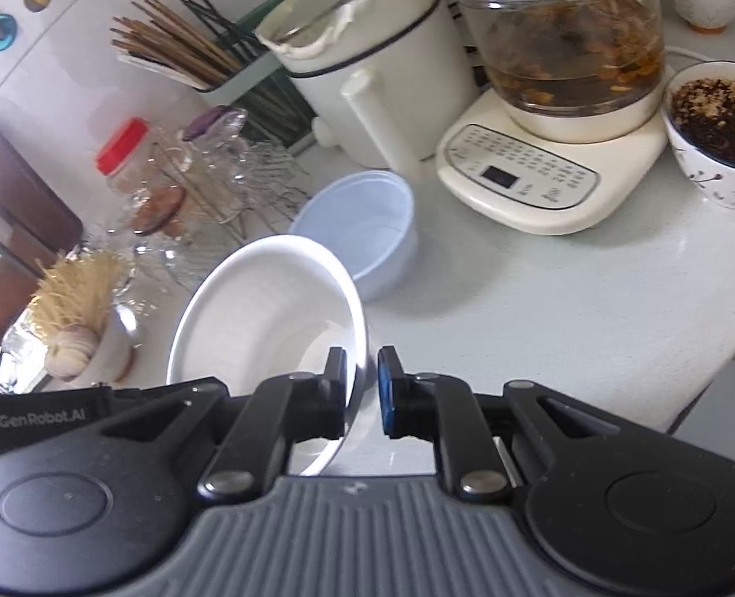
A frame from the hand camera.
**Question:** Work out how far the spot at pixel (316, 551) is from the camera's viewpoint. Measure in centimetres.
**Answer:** 4.6 centimeters

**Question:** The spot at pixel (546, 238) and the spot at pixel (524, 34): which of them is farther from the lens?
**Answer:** the spot at pixel (546, 238)

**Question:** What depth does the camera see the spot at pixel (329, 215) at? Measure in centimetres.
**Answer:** 38.4 centimeters

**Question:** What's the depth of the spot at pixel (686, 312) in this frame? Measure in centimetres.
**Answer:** 22.3 centimeters

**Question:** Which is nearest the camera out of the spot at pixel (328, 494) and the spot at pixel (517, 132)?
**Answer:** the spot at pixel (328, 494)

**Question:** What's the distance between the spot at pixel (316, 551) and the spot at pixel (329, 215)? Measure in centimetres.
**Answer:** 35.5 centimeters

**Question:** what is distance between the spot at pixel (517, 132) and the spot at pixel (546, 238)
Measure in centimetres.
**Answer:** 9.3 centimeters

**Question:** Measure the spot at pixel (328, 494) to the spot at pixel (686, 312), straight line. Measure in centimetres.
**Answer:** 26.7 centimeters

